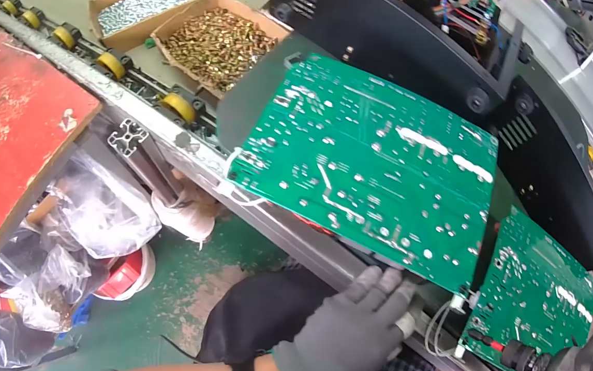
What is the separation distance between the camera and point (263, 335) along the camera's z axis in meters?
0.368

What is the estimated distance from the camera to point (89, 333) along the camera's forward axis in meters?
0.872

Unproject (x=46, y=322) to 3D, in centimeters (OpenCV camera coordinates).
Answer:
(-51.2, 28.6, 46.3)

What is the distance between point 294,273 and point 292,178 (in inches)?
9.33

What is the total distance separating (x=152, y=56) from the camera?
0.450m

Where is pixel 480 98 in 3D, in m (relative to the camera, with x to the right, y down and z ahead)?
(0.188, -0.088, 0.271)

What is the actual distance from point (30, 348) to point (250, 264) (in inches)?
28.99

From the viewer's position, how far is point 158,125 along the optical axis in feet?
1.057

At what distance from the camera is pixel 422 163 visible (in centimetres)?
27.1

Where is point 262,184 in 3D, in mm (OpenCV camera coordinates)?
(-28, 0, 257)

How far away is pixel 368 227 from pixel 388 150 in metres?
0.074

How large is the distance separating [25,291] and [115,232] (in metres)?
0.265

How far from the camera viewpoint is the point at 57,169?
33.6cm

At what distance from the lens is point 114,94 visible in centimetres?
32.7

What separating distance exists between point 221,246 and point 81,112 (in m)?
0.770

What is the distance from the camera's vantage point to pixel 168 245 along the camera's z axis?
1.009 metres

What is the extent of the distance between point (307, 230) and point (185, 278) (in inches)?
32.54

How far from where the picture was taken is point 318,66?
0.311 m
